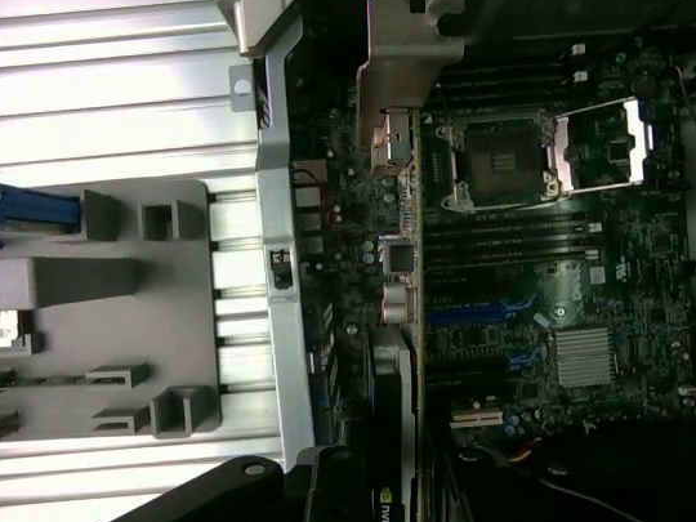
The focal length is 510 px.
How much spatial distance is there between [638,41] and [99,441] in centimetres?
54.7

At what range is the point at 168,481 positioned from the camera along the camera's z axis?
0.43m

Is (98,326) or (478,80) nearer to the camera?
(478,80)

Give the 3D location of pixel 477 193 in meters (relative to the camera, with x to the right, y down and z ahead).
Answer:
(0.101, -0.052, 0.394)

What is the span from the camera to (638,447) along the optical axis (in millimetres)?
352

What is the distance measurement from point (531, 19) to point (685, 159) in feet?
0.55

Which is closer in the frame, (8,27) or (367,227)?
(367,227)

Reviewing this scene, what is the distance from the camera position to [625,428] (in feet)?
1.26

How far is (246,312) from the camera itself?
0.42 m

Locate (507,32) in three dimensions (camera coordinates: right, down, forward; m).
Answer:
(0.120, -0.171, 0.377)

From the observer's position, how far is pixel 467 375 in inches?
15.64

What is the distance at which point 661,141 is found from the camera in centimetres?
39.1

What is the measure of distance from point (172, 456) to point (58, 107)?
1.007ft

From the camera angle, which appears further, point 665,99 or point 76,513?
point 76,513

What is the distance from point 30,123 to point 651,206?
51.2 centimetres

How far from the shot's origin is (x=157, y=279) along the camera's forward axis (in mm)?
424

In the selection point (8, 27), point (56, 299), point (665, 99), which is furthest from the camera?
point (8, 27)

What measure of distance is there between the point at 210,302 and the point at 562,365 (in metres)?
0.29

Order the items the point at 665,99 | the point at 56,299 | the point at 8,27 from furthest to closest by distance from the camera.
the point at 8,27 > the point at 665,99 > the point at 56,299

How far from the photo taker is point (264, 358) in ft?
1.39

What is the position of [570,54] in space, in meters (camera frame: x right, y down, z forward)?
(0.169, -0.157, 0.380)

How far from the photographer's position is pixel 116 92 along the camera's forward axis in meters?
0.43

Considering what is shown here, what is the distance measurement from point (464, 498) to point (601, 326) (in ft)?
1.15
